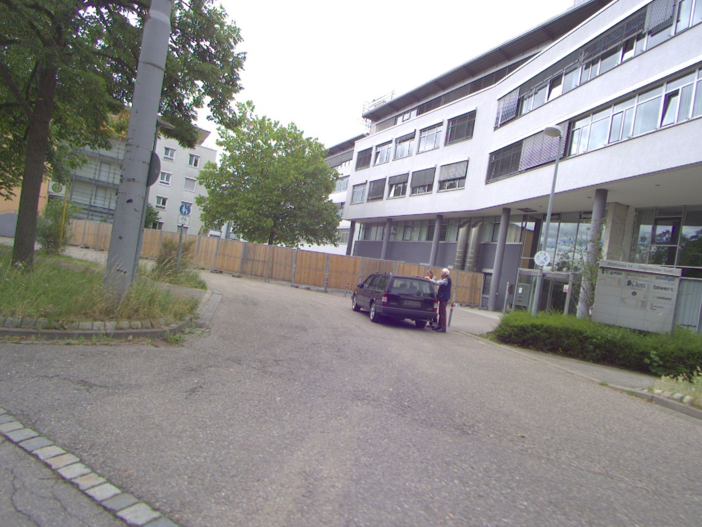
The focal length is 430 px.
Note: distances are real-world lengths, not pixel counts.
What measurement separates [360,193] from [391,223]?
7.04 meters

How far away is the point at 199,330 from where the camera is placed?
8140 mm

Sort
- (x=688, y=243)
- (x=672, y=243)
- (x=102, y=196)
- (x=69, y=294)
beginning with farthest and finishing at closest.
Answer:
(x=102, y=196) > (x=688, y=243) > (x=672, y=243) > (x=69, y=294)

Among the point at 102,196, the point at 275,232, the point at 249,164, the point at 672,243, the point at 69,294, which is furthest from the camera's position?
the point at 102,196

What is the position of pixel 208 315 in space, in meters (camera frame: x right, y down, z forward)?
(-3.26, 1.14, 10.01)

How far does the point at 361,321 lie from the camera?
12.7 m

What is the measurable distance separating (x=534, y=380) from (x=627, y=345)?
4350 millimetres

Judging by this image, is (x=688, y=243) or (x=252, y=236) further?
(x=252, y=236)

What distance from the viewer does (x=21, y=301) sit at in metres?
6.60

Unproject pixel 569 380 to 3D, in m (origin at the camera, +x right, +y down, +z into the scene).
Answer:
(3.90, 2.01, 7.51)

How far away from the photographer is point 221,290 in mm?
16188

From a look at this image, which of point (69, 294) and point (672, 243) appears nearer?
point (69, 294)

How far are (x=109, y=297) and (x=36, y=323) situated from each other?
1020mm

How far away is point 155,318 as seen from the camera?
7.28 m

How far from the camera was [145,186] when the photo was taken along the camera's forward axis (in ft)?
24.6

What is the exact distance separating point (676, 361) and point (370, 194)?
1413 inches

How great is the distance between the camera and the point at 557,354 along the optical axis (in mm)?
11041

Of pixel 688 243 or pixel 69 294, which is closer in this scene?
pixel 69 294

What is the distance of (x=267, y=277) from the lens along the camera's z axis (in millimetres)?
26833

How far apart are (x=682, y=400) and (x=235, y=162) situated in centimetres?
3552

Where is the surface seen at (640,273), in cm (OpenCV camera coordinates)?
(726, 25, 1058)

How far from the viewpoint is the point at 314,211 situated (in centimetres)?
3724

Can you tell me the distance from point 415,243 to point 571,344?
27600 millimetres
